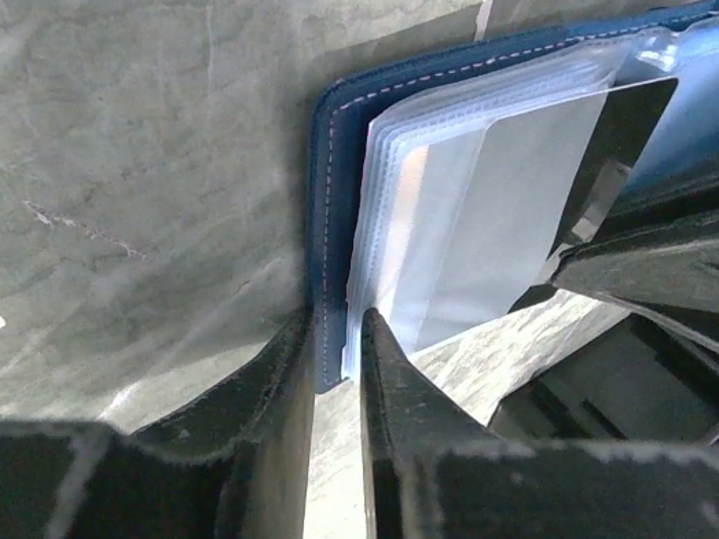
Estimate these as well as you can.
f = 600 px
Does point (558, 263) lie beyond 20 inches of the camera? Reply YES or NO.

NO.

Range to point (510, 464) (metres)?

0.033 metres.

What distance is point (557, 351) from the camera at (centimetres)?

31.6 centimetres.

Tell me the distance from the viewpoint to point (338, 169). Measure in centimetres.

11.3 centimetres.

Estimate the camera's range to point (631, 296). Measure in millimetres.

167 millimetres.

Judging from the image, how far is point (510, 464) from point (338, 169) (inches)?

3.4 inches.

